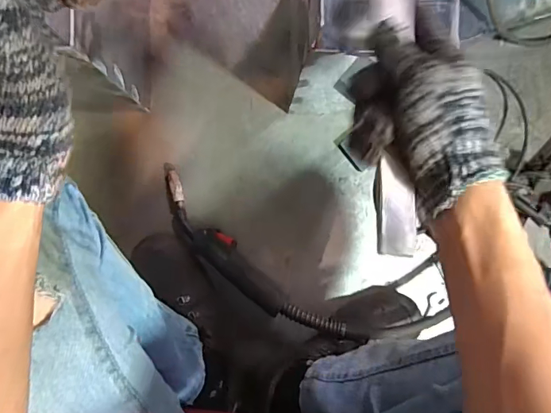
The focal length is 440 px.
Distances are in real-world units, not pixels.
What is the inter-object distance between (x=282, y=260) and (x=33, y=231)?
0.521 metres

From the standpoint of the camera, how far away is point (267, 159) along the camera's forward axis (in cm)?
73.2

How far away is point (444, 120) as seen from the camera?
0.302 m

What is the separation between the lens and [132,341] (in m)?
0.396

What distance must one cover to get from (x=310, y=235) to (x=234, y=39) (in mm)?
345

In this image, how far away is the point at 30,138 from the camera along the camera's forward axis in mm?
209

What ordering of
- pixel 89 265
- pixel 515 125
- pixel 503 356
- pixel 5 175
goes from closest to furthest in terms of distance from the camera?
pixel 5 175, pixel 503 356, pixel 89 265, pixel 515 125

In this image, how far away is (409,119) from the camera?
312 mm

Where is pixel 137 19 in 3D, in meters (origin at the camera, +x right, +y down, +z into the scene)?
(-0.224, -0.304, 0.722)

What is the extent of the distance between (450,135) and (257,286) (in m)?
0.432

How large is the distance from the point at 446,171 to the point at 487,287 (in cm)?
8.3

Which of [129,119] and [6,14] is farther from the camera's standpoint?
[129,119]

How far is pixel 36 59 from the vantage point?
7.67 inches

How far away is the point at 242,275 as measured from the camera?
0.671 meters

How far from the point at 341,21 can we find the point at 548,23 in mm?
513

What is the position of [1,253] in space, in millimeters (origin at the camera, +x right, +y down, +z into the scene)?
(-147, 25, 238)

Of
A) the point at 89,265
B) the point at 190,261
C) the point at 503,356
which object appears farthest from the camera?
the point at 190,261

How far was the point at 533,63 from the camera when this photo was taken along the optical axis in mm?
772

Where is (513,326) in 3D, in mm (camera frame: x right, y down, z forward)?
(155, 78, 290)

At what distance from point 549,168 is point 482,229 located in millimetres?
503

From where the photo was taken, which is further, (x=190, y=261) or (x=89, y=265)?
(x=190, y=261)

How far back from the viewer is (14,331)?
0.850ft

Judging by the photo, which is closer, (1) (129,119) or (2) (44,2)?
(2) (44,2)
